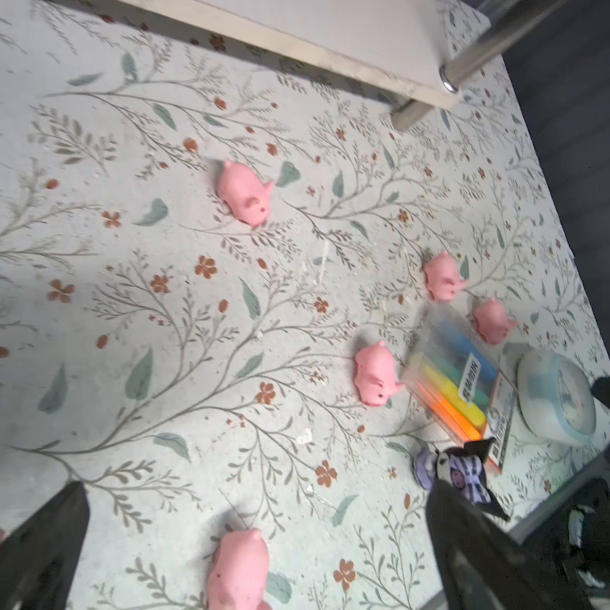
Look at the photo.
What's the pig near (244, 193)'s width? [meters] 0.040 m.
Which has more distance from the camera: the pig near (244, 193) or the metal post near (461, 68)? The metal post.
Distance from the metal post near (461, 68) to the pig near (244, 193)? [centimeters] 27.3 cm.
